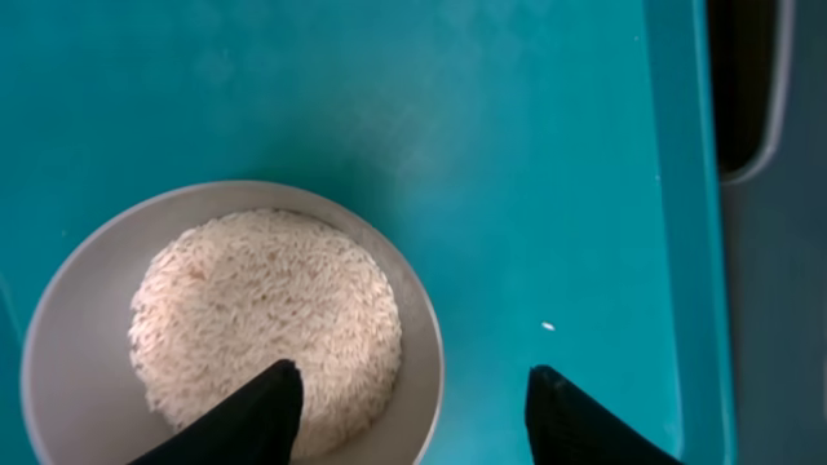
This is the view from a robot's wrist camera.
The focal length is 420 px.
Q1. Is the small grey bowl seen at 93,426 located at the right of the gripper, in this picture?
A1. No

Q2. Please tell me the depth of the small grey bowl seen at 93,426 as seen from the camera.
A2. ~12.0 centimetres

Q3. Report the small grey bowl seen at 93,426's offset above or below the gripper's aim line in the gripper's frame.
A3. Down: 3.1 centimetres

